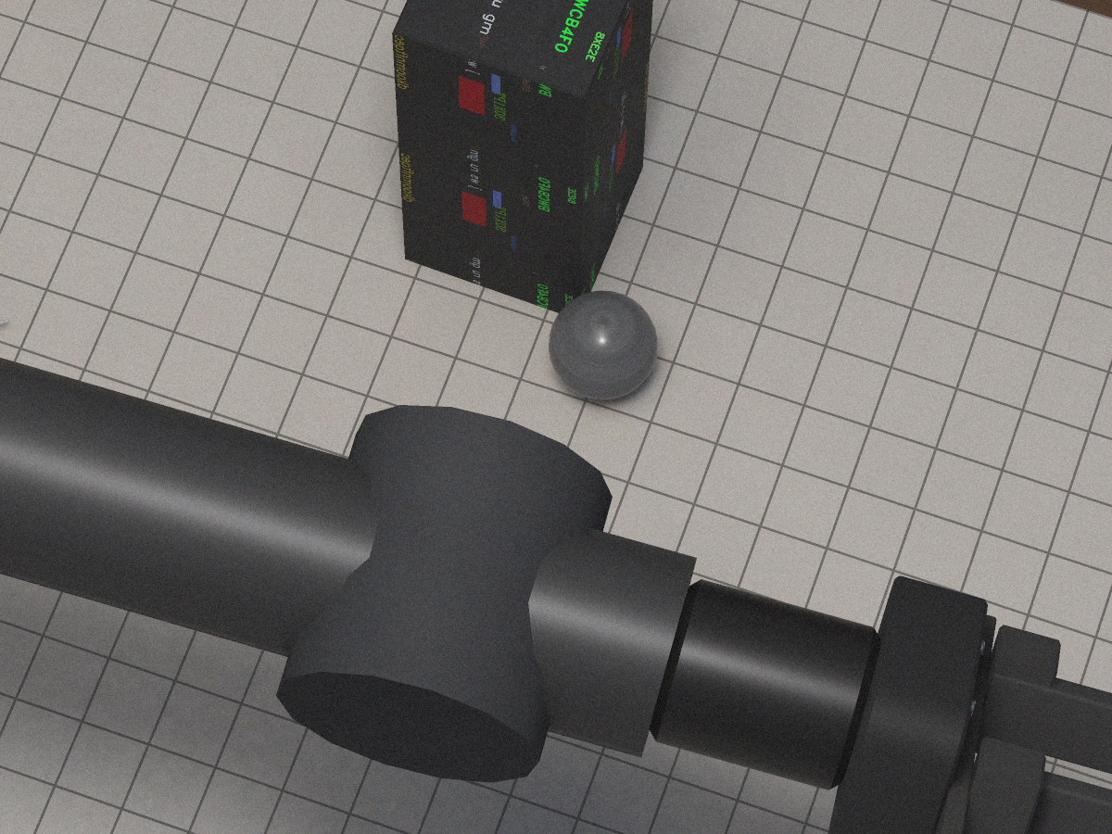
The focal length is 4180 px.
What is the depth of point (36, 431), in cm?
123.1
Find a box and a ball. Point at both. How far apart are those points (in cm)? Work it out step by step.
Box: at (520, 137), depth: about 142.8 cm
Ball: at (602, 345), depth: about 150.1 cm
Gap across the image: about 7.6 cm
Depth gap = 150.1 - 142.8 = 7.3 cm
Distance = sqrt(gap across the image^2 + depth gap^2) = sqrt(7.6^2 + 7.3^2) = 10.5 cm
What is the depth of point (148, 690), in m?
1.488
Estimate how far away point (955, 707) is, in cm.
121.4
